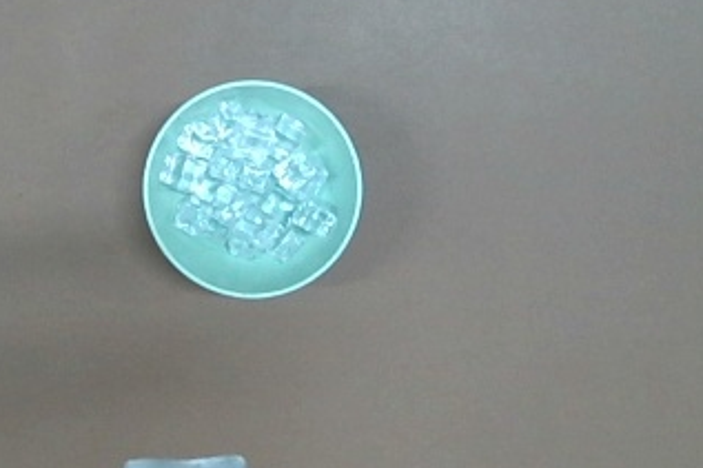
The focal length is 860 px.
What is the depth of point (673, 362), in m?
0.590
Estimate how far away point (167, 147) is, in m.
0.538
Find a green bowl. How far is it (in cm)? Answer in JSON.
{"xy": [231, 276], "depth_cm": 55.5}
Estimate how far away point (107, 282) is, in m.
0.592
